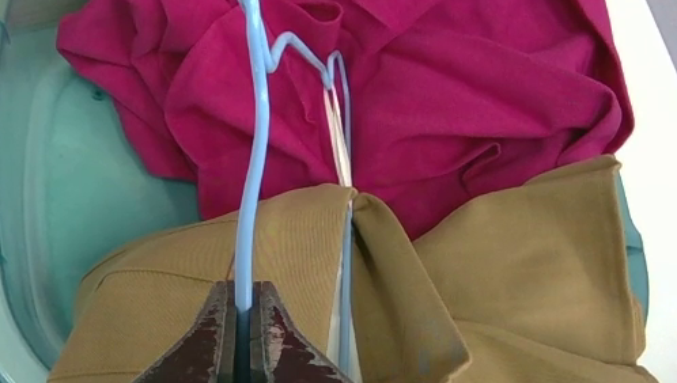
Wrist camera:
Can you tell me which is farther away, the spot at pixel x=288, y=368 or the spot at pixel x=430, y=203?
the spot at pixel x=430, y=203

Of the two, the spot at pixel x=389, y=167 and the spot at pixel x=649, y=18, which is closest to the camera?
the spot at pixel x=389, y=167

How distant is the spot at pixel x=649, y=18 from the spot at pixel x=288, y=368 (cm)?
65.8 cm

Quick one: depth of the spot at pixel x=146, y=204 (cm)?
It's about 31.7 cm away.

